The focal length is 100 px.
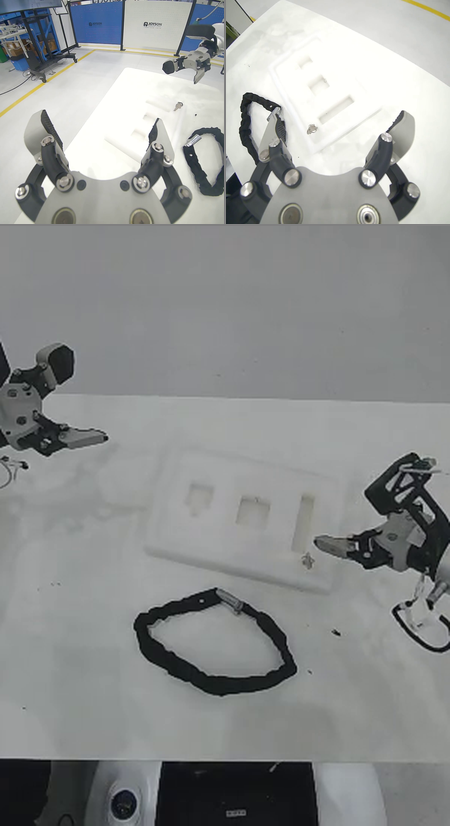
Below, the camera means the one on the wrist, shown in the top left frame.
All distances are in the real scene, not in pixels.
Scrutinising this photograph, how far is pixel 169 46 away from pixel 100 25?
73.70 inches

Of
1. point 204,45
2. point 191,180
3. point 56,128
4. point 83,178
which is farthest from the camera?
point 56,128

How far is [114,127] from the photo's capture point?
0.346 meters

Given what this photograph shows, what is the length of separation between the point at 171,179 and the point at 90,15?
3607 millimetres

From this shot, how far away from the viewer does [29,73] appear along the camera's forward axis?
6.317ft

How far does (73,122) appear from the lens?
1095 millimetres

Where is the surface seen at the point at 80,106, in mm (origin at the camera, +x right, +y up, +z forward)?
(-401, 64, 1277)

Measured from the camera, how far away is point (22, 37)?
1.740 m

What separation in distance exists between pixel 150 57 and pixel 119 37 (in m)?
1.026

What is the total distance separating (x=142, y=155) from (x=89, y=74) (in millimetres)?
1889

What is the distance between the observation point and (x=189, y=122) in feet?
1.384

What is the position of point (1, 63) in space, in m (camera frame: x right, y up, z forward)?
(-3.144, 1.391, 2.460)

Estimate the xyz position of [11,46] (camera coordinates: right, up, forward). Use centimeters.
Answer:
(-216.1, 142.4, 187.5)

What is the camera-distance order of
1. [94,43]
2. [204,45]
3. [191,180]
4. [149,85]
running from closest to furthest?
[191,180]
[204,45]
[149,85]
[94,43]

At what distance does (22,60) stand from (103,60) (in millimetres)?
1775

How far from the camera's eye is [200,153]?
332 mm

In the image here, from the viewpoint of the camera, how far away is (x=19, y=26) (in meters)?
1.589

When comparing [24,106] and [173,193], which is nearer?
[173,193]

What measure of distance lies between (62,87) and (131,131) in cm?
159.7

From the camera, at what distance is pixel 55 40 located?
2370 millimetres

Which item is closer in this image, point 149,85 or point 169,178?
point 169,178

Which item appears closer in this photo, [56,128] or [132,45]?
[56,128]

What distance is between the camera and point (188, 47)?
244.4 centimetres
